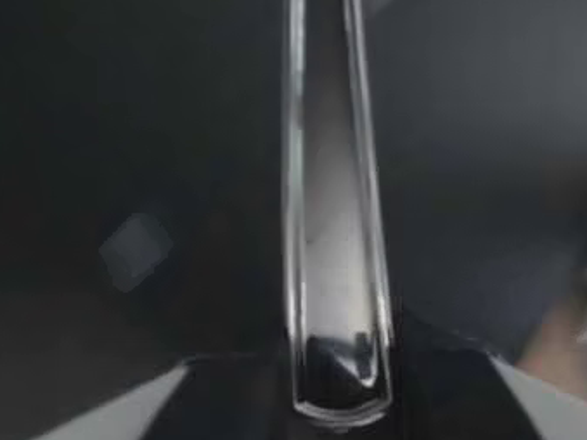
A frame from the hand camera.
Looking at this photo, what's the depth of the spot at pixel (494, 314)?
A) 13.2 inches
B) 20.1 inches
B)
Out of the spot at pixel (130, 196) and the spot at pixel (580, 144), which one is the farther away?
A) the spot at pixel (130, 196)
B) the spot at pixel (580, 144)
B)
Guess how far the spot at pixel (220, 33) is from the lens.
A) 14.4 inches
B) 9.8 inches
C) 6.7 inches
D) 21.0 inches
A)
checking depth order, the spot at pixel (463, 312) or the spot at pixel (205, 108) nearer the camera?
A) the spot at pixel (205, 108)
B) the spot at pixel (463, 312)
A)
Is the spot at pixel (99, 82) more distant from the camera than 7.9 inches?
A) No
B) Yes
B)
